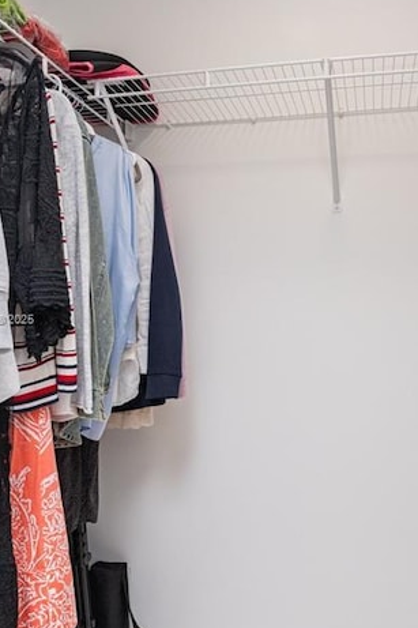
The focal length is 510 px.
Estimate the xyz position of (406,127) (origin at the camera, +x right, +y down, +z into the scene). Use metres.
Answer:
(0.61, -0.57, 1.50)

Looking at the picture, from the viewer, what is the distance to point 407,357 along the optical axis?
1.51m

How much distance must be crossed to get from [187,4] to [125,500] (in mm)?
1668

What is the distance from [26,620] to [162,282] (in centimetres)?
83

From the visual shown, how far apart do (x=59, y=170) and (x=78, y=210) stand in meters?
0.09

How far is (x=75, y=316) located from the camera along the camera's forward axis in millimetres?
1124

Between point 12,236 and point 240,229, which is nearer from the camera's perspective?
point 12,236

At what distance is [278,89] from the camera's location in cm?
157

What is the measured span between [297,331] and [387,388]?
0.34 meters

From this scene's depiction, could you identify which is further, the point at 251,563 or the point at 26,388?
the point at 251,563

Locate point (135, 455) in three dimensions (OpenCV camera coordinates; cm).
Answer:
(-23, 48, 181)

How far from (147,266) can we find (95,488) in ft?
2.20

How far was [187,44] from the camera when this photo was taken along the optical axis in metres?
1.72

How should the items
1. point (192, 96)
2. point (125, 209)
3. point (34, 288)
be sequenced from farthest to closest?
1. point (192, 96)
2. point (125, 209)
3. point (34, 288)

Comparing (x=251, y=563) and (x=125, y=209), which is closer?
(x=125, y=209)

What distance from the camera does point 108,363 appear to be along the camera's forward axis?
125 centimetres

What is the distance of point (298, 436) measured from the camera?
1.63 metres

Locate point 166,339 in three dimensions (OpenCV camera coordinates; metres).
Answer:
(-0.10, 0.07, 1.44)

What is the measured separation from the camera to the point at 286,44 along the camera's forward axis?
5.29ft

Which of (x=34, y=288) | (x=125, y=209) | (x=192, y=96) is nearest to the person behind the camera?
(x=34, y=288)

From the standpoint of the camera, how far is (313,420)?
1614 millimetres

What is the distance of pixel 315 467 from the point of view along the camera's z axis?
1617 millimetres

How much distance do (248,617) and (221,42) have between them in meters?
1.89
